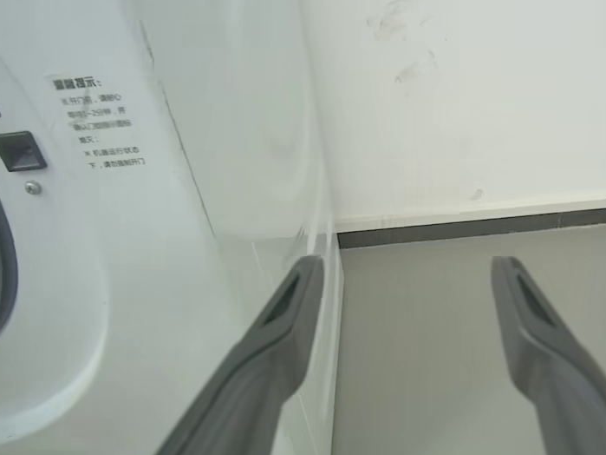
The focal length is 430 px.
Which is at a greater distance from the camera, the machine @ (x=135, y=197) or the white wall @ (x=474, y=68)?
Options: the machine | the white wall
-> the white wall
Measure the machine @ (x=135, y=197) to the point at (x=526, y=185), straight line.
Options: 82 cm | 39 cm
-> 82 cm
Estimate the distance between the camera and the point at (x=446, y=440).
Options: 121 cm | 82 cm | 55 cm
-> 55 cm
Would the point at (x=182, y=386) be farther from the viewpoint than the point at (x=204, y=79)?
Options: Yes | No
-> Yes
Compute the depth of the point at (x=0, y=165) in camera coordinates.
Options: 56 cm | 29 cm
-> 29 cm
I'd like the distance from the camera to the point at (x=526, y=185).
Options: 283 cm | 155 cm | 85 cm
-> 85 cm
